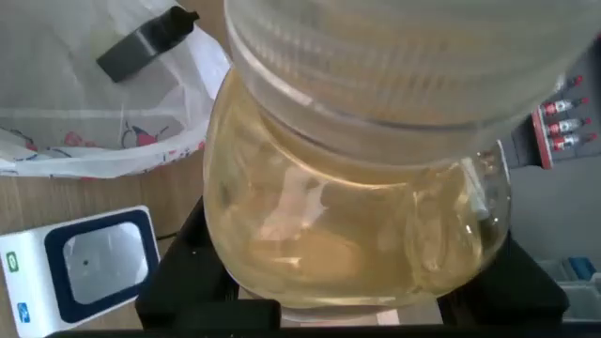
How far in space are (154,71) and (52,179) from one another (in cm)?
18.3

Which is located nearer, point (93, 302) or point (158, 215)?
point (93, 302)

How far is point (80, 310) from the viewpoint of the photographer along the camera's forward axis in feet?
0.892

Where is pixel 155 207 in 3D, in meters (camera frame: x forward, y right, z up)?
(0.401, -0.189, -0.053)

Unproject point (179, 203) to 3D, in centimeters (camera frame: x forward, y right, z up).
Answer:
(43.2, -16.9, -5.0)

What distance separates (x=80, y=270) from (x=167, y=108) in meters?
0.229

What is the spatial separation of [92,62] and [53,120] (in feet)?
0.296

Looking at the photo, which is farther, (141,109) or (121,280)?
(141,109)

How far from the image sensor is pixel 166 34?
353 millimetres

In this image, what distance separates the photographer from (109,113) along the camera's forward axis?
1.269ft

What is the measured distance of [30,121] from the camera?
319mm

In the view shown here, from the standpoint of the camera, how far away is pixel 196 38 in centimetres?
37.3

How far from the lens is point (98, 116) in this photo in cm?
37.7

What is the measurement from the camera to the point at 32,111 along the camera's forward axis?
32.1cm

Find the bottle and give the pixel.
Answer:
(357, 189)

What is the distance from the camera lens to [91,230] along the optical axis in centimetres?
28.6

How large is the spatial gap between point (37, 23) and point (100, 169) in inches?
6.77
